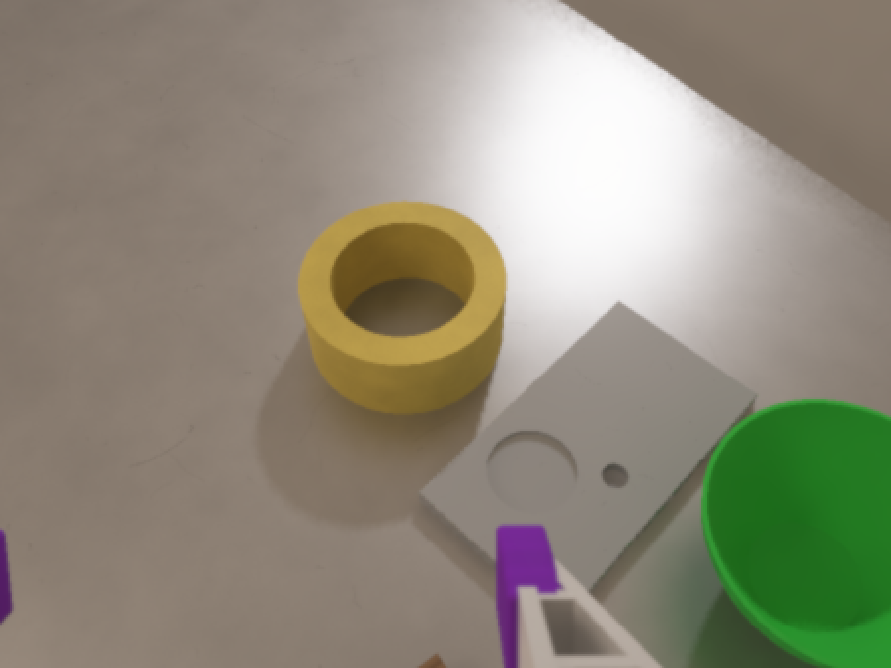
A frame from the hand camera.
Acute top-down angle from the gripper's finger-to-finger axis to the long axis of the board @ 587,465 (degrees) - 46 deg
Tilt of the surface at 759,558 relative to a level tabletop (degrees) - 1 deg
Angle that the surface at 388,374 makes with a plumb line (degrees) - 1 deg
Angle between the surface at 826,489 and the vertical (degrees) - 35 deg
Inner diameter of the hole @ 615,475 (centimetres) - 1.3 centimeters
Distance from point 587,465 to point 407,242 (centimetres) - 15.8 centimeters
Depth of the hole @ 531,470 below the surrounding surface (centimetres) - 0.3 centimeters
